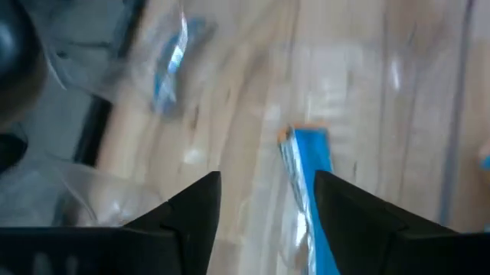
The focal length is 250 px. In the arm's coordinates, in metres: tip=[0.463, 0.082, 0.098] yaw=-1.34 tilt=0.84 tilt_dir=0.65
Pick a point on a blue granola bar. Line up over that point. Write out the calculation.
Blue granola bar: at (308, 177)
Going straight down, the gripper lands at: (311, 208)
Offset right in the image ≈ 0.000 m
Offset up in the image ≈ 0.023 m
Image right, in the arm's axes = (cos(yaw), sin(yaw)) = (cos(-1.34), sin(-1.34)) = (0.229, -0.973)
Image up, in the arm's axes = (-sin(yaw), cos(yaw)) = (0.973, 0.229)
Move = offset right · image right + offset up · image up = 0.000 · (0.229, -0.973) + 0.023 · (0.973, 0.229) = (0.022, 0.005) m
New position = tip + move = (0.463, 0.082) + (0.022, 0.005) = (0.485, 0.087) m
Length of the move = √(0.022² + 0.005²) = 0.023 m
Lined up before moving (within 0.02 m)? 0.023 ≥ 0.02, so no
